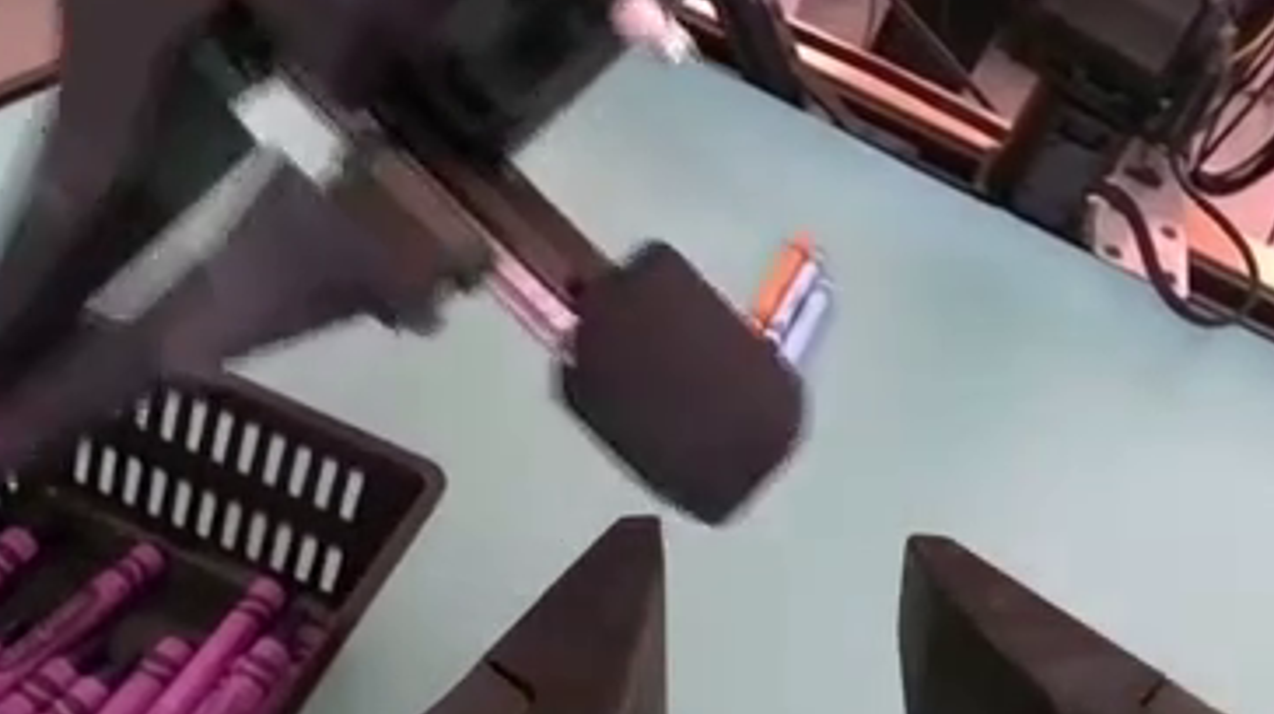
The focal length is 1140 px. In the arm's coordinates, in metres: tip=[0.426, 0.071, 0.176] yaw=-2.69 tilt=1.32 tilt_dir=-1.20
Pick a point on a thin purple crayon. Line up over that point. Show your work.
Thin purple crayon: at (159, 666)
Spot straight below the gripper: below the picture
Error right in the picture: about -0.087 m
Error up in the picture: about 0.095 m
Picture right, in the arm's axes = (cos(yaw), sin(yaw)) = (cos(-2.69), sin(-2.69)) = (-0.900, -0.436)
Picture up, in the arm's axes = (-sin(yaw), cos(yaw)) = (0.436, -0.900)
Move = error right * picture right + error up * picture up = -0.087 * (-0.900, -0.436) + 0.095 * (0.436, -0.900) = (0.120, -0.048) m
Target = tip + move = (0.426, 0.071) + (0.120, -0.048) = (0.546, 0.023) m
Distance to move = sqrt(0.120^2 + (-0.048)^2) = 0.129 m
Already lined up (within 0.02 m)? 0.129 >= 0.02, so no
